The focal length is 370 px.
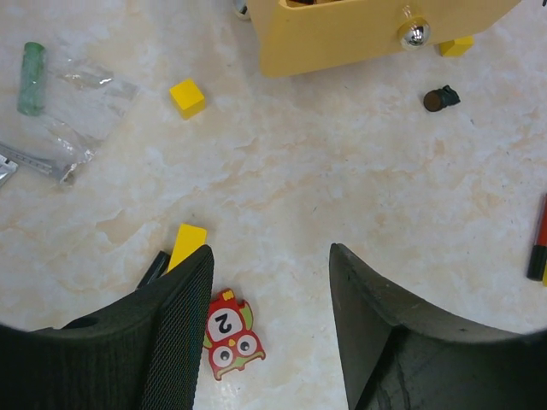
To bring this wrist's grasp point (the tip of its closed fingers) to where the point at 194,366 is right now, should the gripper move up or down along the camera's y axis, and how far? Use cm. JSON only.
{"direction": "down", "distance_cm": 3.1}

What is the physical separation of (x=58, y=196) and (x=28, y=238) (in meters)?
0.05

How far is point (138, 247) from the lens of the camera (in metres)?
0.34

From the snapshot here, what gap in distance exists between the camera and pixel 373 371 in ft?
0.28

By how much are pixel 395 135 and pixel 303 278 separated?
0.19 m

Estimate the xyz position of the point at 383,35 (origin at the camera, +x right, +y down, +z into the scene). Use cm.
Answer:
(8.3, -12.8, 27.7)

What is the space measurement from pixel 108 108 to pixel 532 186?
472mm

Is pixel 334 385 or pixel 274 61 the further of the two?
pixel 334 385

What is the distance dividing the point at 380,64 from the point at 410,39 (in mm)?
160

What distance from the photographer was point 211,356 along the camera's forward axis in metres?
0.32

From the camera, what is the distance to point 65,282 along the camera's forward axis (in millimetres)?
328

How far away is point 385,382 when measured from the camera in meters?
0.08

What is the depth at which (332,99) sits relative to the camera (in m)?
0.41

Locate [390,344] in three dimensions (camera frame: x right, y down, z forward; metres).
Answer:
(0.024, 0.028, 0.075)

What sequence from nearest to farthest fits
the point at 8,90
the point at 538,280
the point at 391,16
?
the point at 391,16 < the point at 8,90 < the point at 538,280

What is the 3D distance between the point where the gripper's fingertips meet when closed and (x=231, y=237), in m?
0.21

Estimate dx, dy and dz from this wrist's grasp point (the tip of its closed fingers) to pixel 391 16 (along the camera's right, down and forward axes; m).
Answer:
(0.083, -0.152, 0.109)

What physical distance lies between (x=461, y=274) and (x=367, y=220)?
4.69 inches

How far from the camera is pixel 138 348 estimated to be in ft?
0.21

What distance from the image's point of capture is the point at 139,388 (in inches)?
2.54

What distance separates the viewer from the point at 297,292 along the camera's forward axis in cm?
36.2

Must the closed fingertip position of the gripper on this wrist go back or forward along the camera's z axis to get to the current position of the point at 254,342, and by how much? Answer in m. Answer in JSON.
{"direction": "forward", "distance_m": 0.180}

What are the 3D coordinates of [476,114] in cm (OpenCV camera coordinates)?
(23.9, -10.6, 43.4)

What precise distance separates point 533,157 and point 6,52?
1.915 ft

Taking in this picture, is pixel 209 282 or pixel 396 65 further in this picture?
pixel 396 65

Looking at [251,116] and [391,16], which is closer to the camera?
[391,16]

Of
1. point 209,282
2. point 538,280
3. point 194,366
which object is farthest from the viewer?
point 538,280
